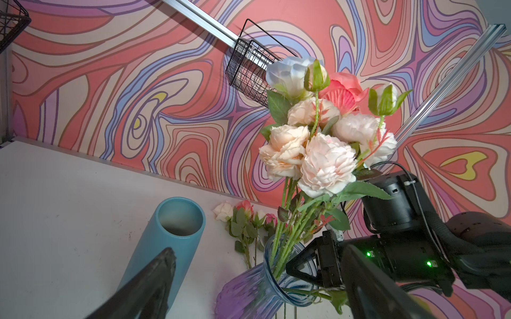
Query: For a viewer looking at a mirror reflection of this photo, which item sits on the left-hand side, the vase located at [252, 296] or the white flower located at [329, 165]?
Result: the white flower
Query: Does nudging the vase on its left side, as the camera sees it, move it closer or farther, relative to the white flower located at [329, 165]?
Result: closer
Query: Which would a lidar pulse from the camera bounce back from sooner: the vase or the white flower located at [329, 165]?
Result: the white flower
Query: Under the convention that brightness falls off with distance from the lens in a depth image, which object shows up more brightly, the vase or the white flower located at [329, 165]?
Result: the white flower
